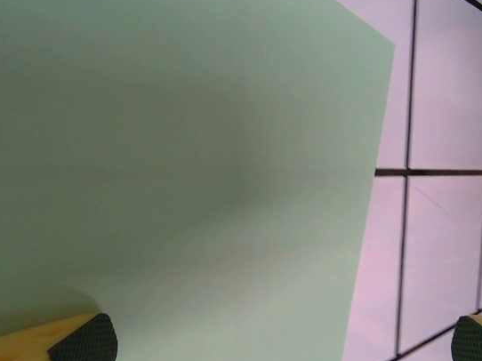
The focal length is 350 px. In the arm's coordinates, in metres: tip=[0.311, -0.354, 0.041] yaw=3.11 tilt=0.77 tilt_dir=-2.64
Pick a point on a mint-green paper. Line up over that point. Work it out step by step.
Mint-green paper: at (188, 130)
Spot straight below the gripper: (222, 298)
Offset right in the picture ≈ -0.011 m
Offset up in the picture ≈ 0.055 m
Picture right, in the arm's axes = (cos(yaw), sin(yaw)) = (cos(3.11), sin(3.11)) = (-1.000, 0.032)
Picture up, in the arm's axes = (-sin(yaw), cos(yaw)) = (-0.032, -1.000)
Move = offset right × picture right + offset up × picture up = -0.011 × (-1.000, 0.032) + 0.055 × (-0.032, -1.000) = (0.009, -0.055) m
Goal = tip + move = (0.311, -0.354) + (0.009, -0.055) = (0.320, -0.409) m
Length of the move = √(0.009² + (-0.055)²) = 0.056 m
Lined up already (within 0.02 m)? 0.056 ≥ 0.02, so no
